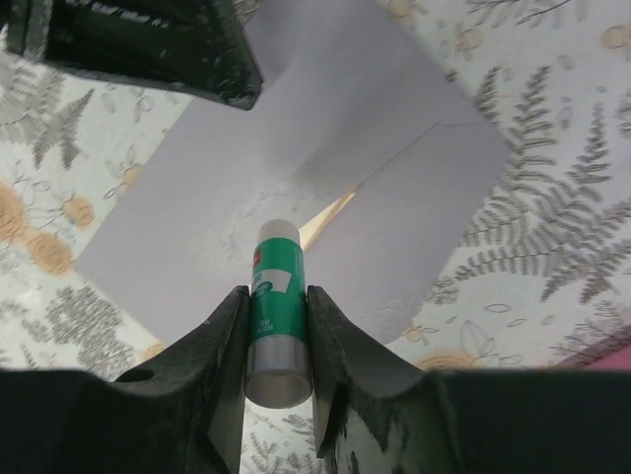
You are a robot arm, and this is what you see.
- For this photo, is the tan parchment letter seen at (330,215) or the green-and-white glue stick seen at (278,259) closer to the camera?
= green-and-white glue stick
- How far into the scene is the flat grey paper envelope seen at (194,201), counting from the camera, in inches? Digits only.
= 8.9
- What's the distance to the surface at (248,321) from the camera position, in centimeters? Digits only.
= 13.2
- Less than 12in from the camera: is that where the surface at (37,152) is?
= yes
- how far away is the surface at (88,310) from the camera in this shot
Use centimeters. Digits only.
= 26.6
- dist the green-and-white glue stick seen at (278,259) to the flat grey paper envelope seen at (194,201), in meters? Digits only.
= 0.097
